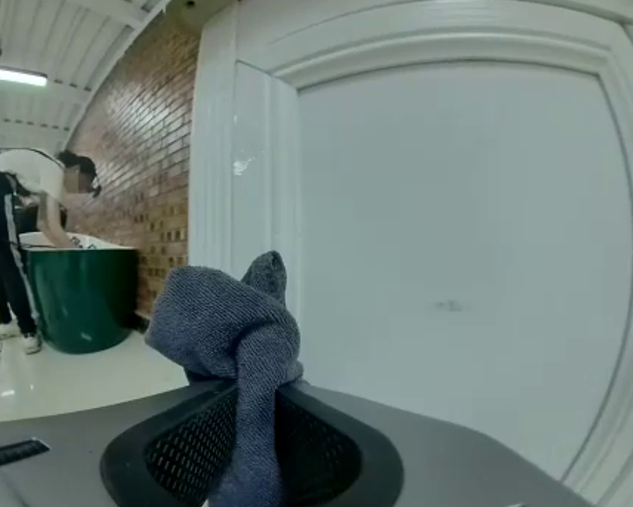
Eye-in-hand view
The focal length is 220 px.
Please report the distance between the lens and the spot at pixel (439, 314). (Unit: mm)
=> approx. 106 mm
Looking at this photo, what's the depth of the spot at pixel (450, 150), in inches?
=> approx. 4.1 in
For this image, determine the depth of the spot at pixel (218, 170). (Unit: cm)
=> approx. 14.8 cm
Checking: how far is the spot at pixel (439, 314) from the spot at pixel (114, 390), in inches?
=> approx. 39.6 in
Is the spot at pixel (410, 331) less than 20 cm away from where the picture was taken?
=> yes
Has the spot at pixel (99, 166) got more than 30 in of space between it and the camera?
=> yes
